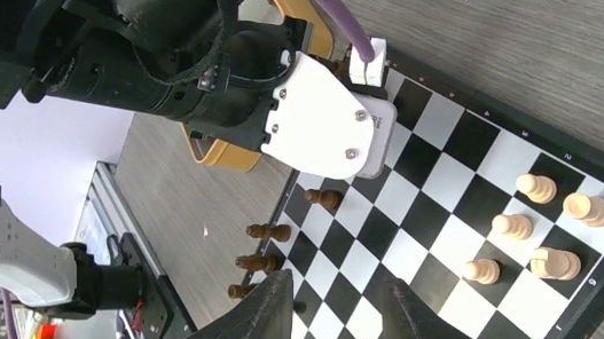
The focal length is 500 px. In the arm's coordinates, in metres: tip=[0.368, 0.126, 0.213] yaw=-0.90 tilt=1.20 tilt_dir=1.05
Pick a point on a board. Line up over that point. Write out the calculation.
Board: pixel (404, 230)
Where the gripper would land: (562, 298)
Offset right in the image: about -0.112 m
Offset up in the image: about 0.052 m
Image right, in the arm's axes = (cos(yaw), sin(yaw)) = (cos(-0.90), sin(-0.90)) = (0.622, -0.783)
Image up, in the arm's axes = (-sin(yaw), cos(yaw)) = (0.783, 0.622)
Move = offset right * image right + offset up * image up = -0.112 * (0.622, -0.783) + 0.052 * (0.783, 0.622) = (-0.029, 0.120) m
Target = tip + move = (0.368, 0.126) + (-0.029, 0.120) = (0.339, 0.246) m
Distance to move = sqrt((-0.029)^2 + 0.120^2) = 0.123 m
Lined up to begin with (within 0.02 m)? 0.123 >= 0.02, so no
